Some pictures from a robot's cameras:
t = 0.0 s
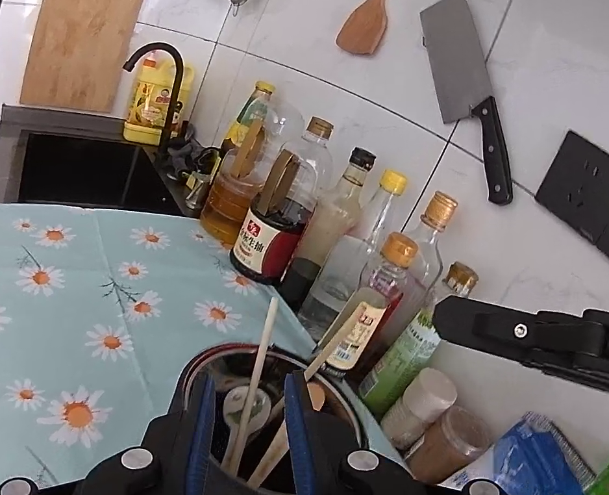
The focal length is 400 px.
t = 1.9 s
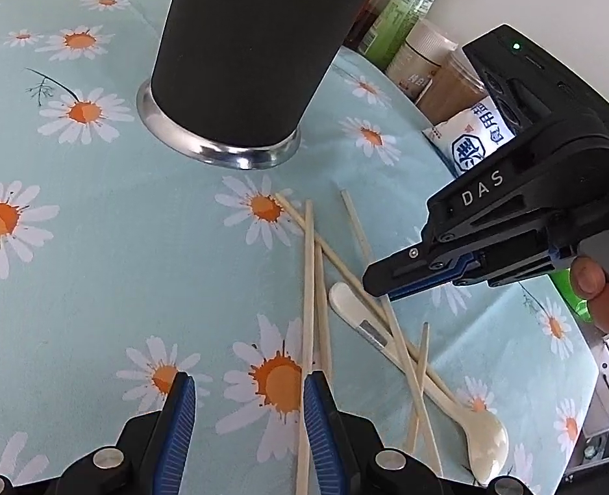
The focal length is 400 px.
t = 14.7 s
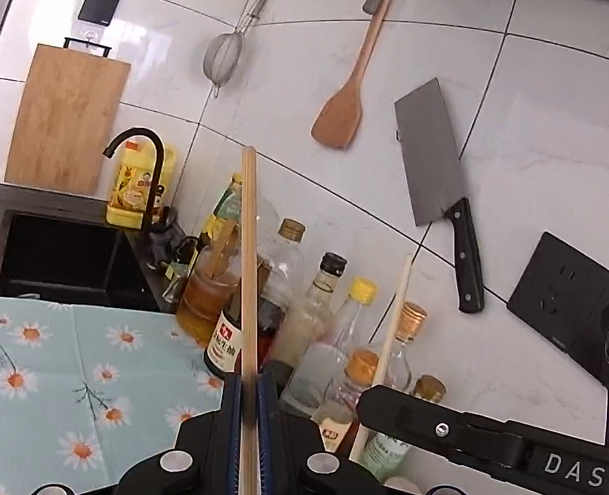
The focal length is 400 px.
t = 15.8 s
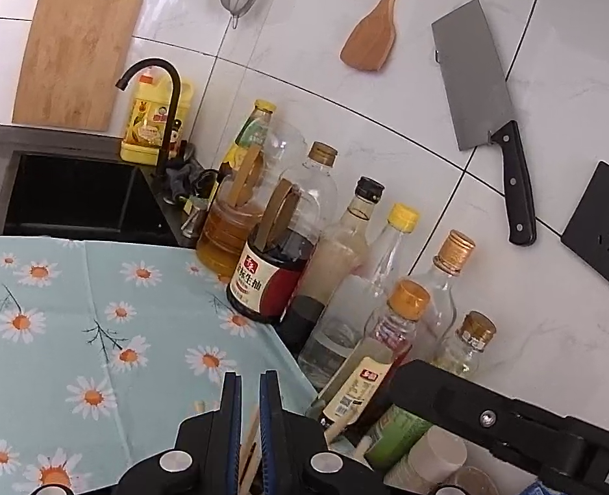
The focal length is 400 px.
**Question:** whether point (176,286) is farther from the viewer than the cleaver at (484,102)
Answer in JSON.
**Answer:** {"answer": true}

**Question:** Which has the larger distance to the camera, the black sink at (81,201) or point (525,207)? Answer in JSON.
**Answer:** {"answer": "black sink at (81,201)"}

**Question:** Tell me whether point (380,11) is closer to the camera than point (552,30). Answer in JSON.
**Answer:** {"answer": false}

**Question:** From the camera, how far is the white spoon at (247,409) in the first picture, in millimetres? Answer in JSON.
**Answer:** {"answer_mm": 232}

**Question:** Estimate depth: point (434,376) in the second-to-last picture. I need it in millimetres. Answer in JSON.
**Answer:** {"answer_mm": 434}

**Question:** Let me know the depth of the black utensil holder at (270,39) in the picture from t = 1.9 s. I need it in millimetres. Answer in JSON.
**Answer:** {"answer_mm": 187}

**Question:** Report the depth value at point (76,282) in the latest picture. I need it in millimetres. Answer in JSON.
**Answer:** {"answer_mm": 470}

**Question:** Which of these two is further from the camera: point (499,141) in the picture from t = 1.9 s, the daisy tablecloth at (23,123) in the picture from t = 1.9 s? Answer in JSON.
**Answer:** {"answer": "point (499,141) in the picture from t = 1.9 s"}

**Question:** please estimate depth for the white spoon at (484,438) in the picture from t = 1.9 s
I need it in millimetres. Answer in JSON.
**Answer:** {"answer_mm": 195}

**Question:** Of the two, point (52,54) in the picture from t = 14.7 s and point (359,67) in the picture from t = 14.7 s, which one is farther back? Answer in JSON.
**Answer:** {"answer": "point (52,54) in the picture from t = 14.7 s"}

